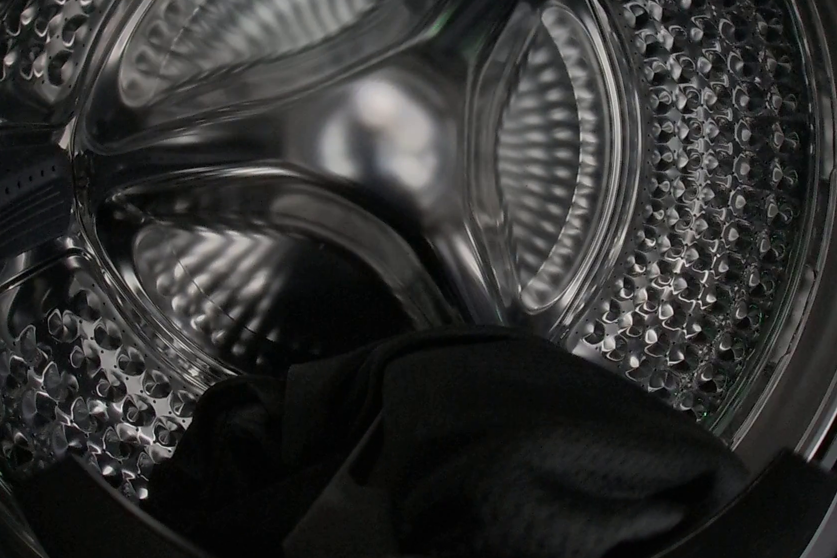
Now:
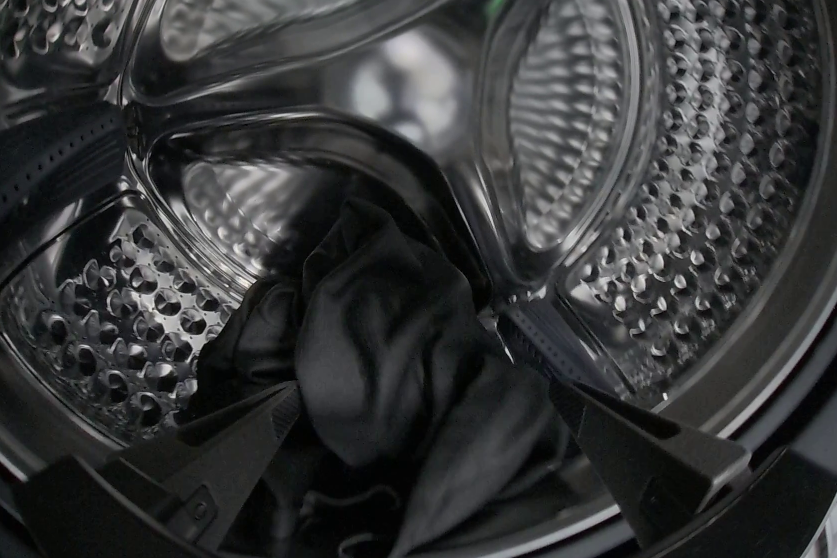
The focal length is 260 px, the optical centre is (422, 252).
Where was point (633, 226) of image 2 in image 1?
[633, 275]
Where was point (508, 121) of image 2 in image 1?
[497, 175]
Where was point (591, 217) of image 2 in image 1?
[586, 269]
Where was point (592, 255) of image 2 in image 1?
[592, 311]
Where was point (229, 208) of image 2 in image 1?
[184, 277]
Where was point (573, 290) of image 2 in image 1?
[575, 351]
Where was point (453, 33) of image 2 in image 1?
[430, 80]
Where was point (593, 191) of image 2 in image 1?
[584, 240]
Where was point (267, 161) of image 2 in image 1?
[226, 225]
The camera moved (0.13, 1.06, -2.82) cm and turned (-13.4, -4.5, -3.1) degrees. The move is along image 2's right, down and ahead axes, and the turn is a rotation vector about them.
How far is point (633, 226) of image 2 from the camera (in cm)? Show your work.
Same point in image 1: (633, 275)
Lens distortion: too large to triangulate
Depth ≈ 21.7 cm
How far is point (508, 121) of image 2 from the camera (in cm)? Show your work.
Same point in image 1: (497, 175)
Lens distortion: too large to triangulate
Depth ≈ 17.8 cm
